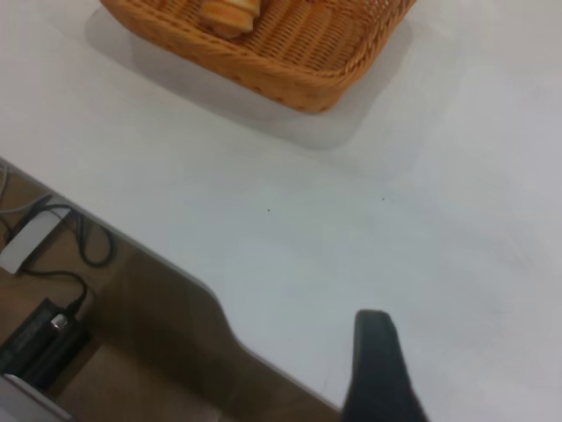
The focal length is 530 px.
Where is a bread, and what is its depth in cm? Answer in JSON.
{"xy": [230, 13], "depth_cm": 49.8}
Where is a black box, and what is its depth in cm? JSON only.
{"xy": [35, 338], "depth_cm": 111.0}
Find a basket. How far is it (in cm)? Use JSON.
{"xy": [290, 74], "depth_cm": 41.5}
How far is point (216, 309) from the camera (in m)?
0.43
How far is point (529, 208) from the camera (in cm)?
47.2
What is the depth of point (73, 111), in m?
0.49
